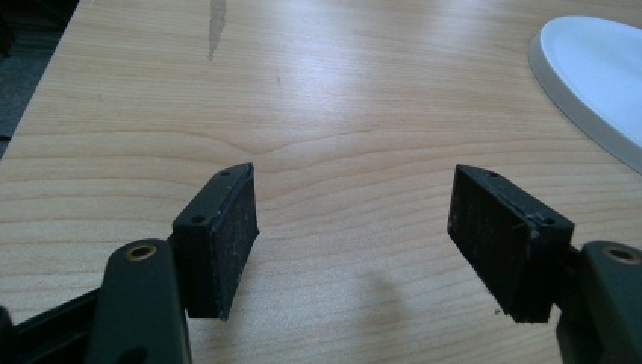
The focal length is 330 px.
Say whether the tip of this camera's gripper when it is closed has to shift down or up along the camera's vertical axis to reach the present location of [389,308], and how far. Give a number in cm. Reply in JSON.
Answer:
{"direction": "down", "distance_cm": 4.2}

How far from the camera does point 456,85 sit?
20.5cm

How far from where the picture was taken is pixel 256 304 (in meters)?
0.106

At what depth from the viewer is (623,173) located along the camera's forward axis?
0.184 meters

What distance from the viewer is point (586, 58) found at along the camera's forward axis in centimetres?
24.4

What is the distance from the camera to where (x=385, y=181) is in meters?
0.147

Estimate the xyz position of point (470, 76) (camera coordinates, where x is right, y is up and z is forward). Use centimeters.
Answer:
(9.8, 6.9, 21.4)

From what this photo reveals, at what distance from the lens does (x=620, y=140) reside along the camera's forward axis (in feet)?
0.616

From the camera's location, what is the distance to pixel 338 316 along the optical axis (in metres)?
0.108

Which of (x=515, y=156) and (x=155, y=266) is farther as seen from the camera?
(x=515, y=156)

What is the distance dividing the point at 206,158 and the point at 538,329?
142 millimetres

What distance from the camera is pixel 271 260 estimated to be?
11.5 centimetres

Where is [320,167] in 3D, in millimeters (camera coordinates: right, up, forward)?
(0, 6, 144)

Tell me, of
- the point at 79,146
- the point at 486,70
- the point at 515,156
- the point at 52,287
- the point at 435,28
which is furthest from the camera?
the point at 435,28

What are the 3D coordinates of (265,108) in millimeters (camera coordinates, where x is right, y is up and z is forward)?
(-27, 36, 159)

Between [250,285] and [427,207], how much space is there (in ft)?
0.266

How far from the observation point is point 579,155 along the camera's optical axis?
7.33 inches

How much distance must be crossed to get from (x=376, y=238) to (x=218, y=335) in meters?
0.065

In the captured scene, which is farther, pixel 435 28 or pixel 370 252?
pixel 435 28

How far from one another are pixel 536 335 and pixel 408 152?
89 mm

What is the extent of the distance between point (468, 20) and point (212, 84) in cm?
21.8

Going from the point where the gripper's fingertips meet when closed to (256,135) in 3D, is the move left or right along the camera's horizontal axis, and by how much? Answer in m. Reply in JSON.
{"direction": "left", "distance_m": 0.039}

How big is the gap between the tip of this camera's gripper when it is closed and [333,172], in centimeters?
3.3

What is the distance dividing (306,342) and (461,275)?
0.064 metres

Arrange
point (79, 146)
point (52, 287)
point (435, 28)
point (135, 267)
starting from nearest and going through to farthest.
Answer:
point (135, 267) < point (52, 287) < point (79, 146) < point (435, 28)

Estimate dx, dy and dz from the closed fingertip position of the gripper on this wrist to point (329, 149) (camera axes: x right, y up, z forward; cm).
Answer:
(-0.6, 1.7, 4.0)

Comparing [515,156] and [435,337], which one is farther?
[515,156]
